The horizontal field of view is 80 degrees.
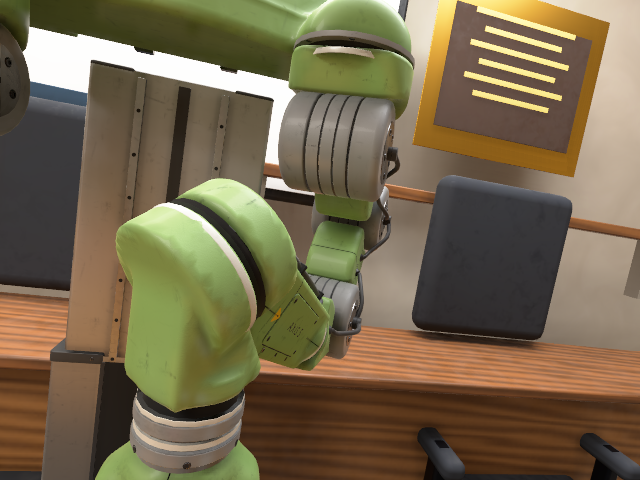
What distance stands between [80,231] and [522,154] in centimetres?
161.3

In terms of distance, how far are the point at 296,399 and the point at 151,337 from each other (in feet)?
2.795

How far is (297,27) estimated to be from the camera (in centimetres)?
42.1

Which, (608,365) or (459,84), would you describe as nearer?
(608,365)

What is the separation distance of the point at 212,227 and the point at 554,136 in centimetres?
180.6

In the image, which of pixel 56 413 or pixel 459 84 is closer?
pixel 56 413

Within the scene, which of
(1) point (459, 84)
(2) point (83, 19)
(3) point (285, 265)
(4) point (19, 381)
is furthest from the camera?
(1) point (459, 84)

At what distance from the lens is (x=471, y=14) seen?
4.773ft

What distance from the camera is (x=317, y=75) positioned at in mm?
402

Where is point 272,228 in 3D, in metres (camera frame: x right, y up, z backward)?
(-0.024, 0.006, -0.192)

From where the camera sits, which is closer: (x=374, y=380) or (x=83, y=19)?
(x=83, y=19)

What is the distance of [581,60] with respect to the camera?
157.1 centimetres

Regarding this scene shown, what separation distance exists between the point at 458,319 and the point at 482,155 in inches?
27.70

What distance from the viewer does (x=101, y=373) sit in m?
0.563

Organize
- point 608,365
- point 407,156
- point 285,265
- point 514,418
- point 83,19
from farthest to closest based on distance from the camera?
point 407,156 > point 608,365 > point 514,418 > point 83,19 > point 285,265

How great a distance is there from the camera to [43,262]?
1039mm

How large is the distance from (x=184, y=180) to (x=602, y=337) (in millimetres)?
2454

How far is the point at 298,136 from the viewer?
392mm

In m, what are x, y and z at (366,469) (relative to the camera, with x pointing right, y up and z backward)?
(0.125, -0.619, -1.031)

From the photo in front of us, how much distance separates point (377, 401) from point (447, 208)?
0.610 metres

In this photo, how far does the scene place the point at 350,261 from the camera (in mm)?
497

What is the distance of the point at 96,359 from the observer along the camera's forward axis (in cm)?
55.8

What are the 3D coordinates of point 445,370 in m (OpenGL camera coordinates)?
(0.337, -0.350, -1.026)
